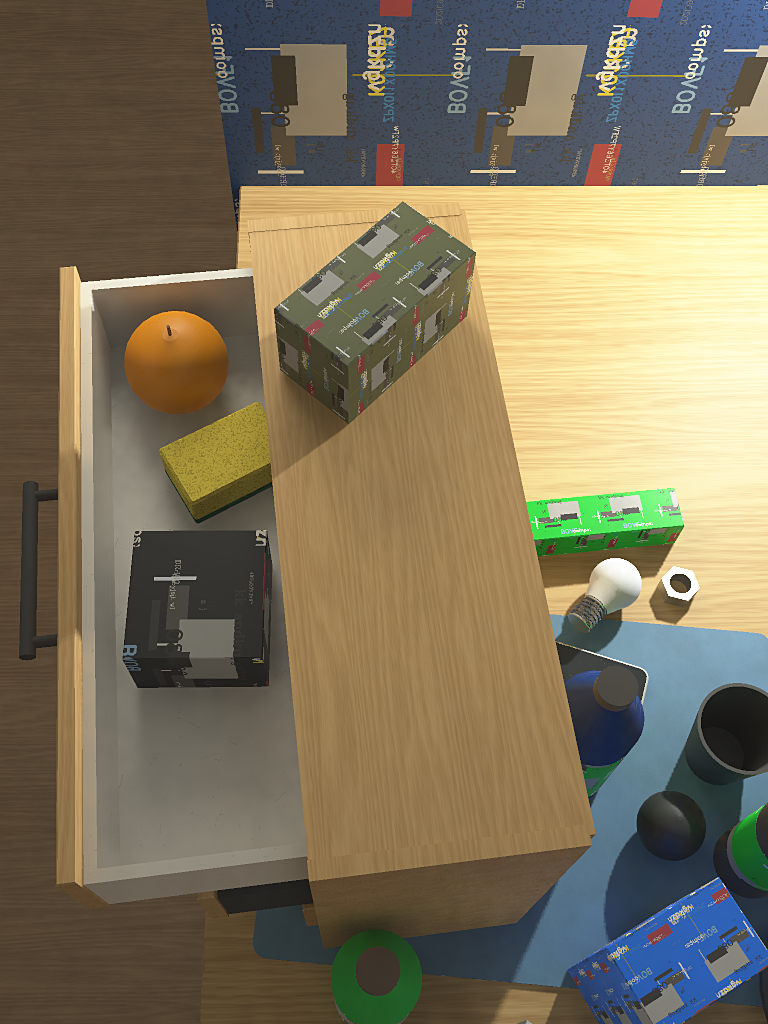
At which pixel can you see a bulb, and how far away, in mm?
[606,593], 1029 mm

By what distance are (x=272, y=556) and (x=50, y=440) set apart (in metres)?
1.50

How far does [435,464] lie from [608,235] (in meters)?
0.65

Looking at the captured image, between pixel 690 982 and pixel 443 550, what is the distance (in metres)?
0.35

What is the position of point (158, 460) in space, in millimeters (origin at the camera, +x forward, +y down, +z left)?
(864, -40, 174)

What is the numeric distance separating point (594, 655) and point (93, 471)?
50.1 cm

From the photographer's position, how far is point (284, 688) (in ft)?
2.57

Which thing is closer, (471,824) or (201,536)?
(471,824)

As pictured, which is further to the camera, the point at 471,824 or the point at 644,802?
the point at 644,802

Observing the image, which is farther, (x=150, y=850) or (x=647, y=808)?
(x=647, y=808)

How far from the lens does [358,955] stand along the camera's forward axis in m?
0.77

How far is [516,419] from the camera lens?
1.16 metres

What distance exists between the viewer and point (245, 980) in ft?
2.99

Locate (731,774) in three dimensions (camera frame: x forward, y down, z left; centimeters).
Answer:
(92.4, 21.7, -28.8)

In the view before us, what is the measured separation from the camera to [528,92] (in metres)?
1.19

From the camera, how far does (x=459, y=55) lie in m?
1.15

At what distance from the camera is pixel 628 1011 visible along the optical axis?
796 millimetres

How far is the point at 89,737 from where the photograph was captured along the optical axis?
0.69 meters
